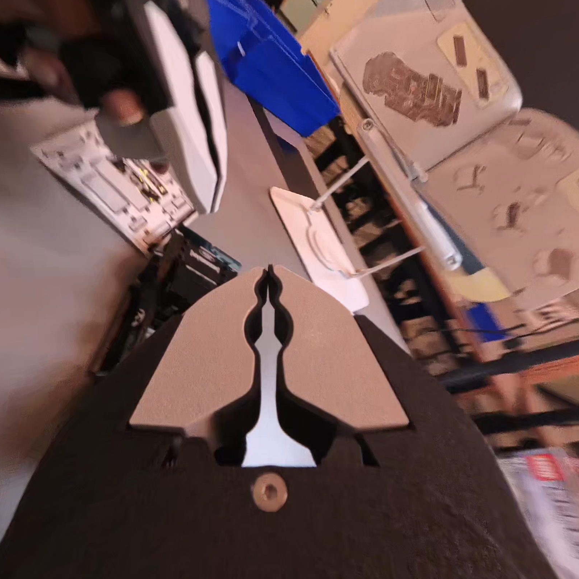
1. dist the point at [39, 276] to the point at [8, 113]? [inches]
5.0 in.
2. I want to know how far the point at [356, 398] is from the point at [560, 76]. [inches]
17.4 in.
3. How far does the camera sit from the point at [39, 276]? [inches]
6.2 in.
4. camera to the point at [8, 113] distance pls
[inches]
7.4 in.
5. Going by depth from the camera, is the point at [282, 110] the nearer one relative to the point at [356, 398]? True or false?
False.
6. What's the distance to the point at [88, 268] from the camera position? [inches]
7.2 in.
